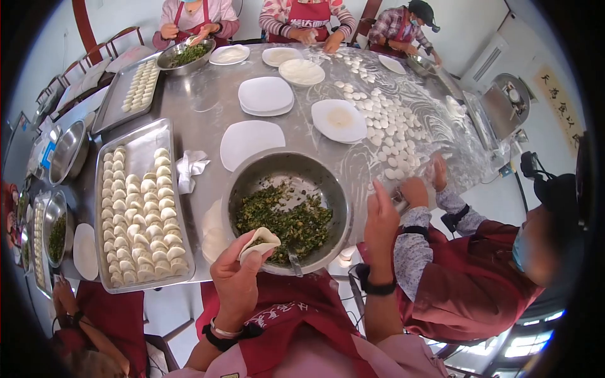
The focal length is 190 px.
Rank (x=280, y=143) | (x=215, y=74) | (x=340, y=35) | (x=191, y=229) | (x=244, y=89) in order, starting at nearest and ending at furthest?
(x=191, y=229)
(x=280, y=143)
(x=244, y=89)
(x=215, y=74)
(x=340, y=35)

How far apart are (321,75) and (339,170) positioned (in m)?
0.395

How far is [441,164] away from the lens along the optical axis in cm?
49.3

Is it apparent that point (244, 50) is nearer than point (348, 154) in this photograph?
No

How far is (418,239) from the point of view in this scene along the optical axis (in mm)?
377

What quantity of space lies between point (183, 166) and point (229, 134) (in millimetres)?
166

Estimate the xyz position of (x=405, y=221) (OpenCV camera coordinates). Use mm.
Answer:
(289, 108, 454)

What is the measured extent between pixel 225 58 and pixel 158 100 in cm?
35.8

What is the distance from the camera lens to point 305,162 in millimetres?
491

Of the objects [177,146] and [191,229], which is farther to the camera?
[177,146]

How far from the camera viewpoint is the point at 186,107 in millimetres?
585

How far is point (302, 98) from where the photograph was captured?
0.669m

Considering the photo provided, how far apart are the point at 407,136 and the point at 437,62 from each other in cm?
160.0

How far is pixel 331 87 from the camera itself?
73.2 centimetres

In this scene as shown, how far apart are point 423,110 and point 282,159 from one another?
874 mm

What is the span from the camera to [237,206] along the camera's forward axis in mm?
440

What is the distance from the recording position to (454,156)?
0.759 m

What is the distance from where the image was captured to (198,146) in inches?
20.94

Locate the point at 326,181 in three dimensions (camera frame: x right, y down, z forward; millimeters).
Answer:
(75, 1, 488)

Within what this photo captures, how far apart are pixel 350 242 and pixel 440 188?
35.9 cm

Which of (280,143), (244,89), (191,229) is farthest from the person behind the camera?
(244,89)

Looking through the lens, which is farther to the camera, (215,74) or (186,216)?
(215,74)

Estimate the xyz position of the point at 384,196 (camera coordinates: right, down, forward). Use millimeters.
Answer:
(160, 28, 327)
